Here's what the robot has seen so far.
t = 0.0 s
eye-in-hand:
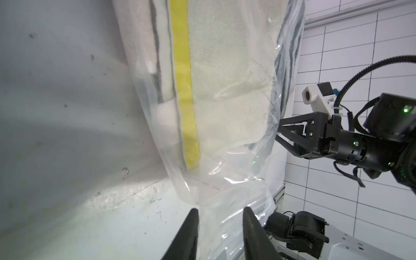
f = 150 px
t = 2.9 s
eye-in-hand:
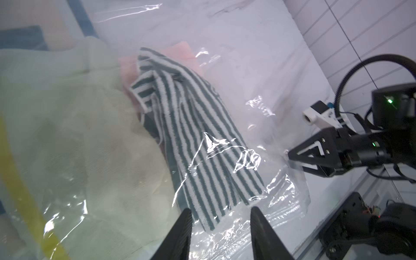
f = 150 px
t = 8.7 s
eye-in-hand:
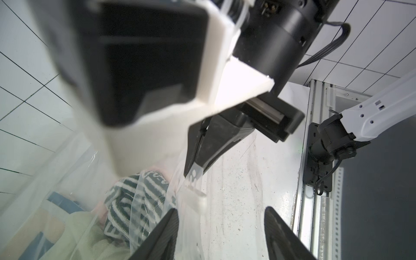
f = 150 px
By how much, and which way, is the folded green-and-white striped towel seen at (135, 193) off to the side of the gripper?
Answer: That's 20.4 centimetres left.
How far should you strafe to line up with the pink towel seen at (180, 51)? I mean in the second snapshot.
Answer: That's 7.8 centimetres left.
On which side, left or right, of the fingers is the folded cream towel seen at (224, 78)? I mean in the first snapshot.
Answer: Pretty sure it's right.
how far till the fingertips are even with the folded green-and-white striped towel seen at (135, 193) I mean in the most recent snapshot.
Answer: 20.6 centimetres or so.
